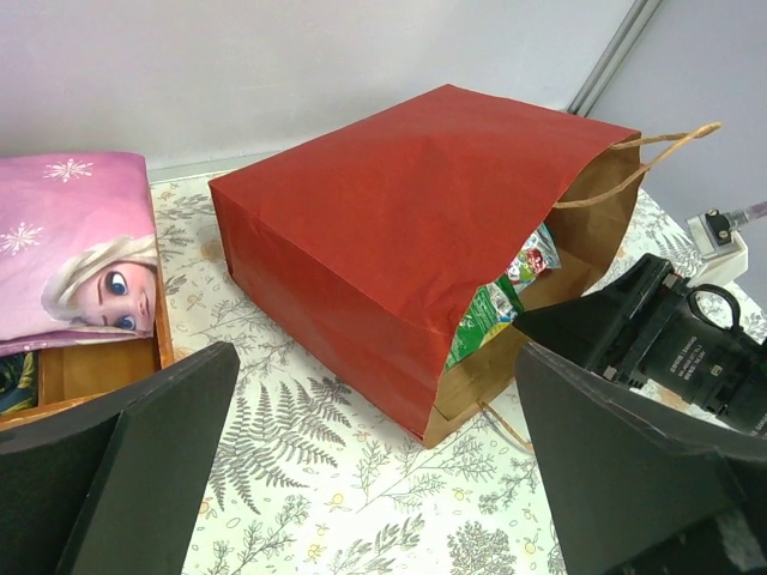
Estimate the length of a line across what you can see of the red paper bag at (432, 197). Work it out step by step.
Physical size ≈ 31.0 cm
Endpoints: (305, 346), (515, 102)
Size in pixels = √((515 − 305)² + (346 − 102)²) = 322 px
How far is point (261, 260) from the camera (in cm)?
40.0
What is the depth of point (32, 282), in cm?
33.6
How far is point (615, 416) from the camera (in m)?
0.089
